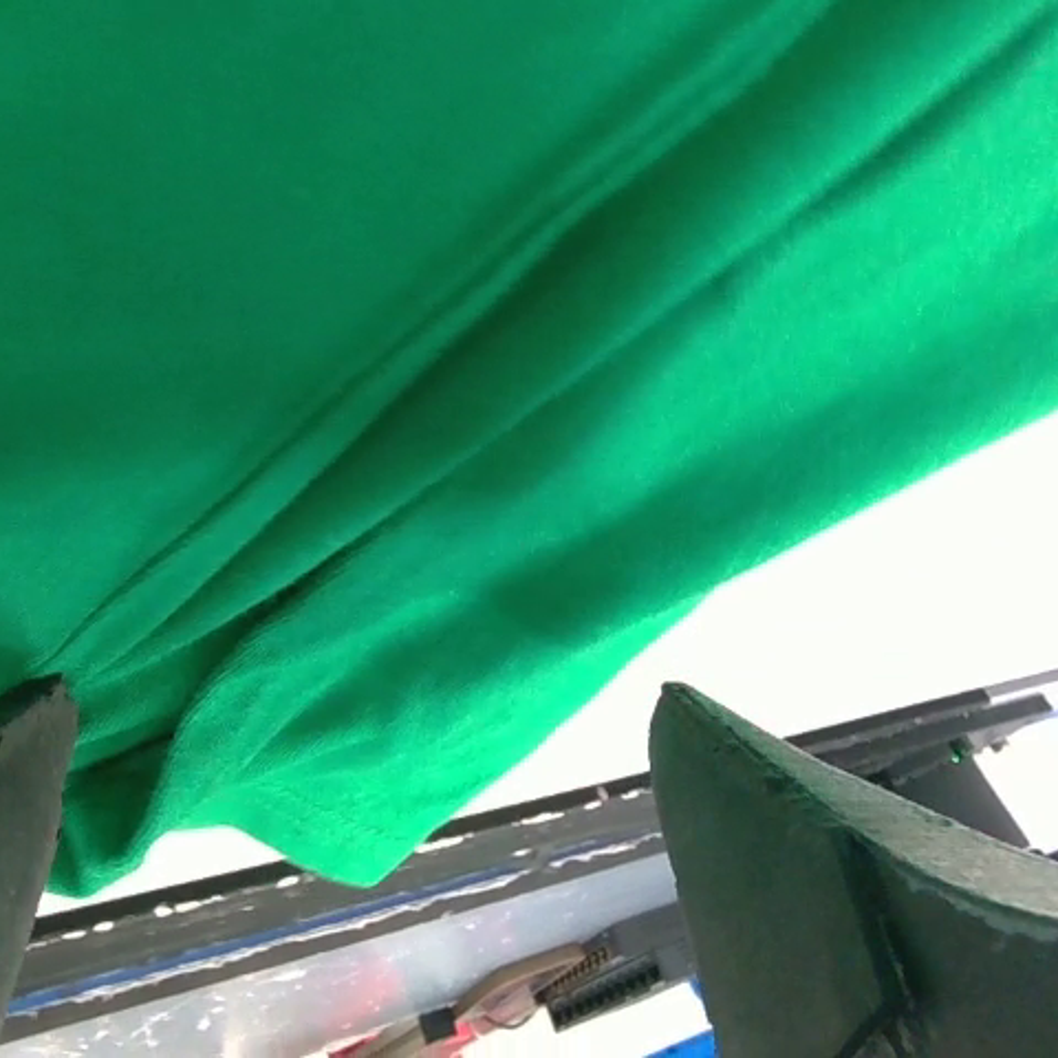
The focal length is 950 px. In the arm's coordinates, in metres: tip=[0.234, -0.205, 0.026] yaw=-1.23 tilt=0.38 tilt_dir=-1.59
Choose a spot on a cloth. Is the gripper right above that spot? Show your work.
Cloth: pixel (230, 358)
Going straight down, the gripper lands at: (345, 650)
Gap right in the image: about -0.008 m
Gap up in the image: about 0.061 m
Image right, in the arm's axes = (cos(yaw), sin(yaw)) = (cos(-1.23), sin(-1.23)) = (0.334, -0.942)
Image up, in the arm's axes = (-sin(yaw), cos(yaw)) = (0.942, 0.334)
Move = gap right * image right + gap up * image up = -0.008 * (0.334, -0.942) + 0.061 * (0.942, 0.334) = (0.055, 0.028) m
Goal = tip + move = (0.234, -0.205) + (0.055, 0.028) = (0.289, -0.177) m
Distance to move = sqrt(0.055^2 + 0.028^2) = 0.062 m
Lined up (within 0.02 m)? 0.062 >= 0.02, so no
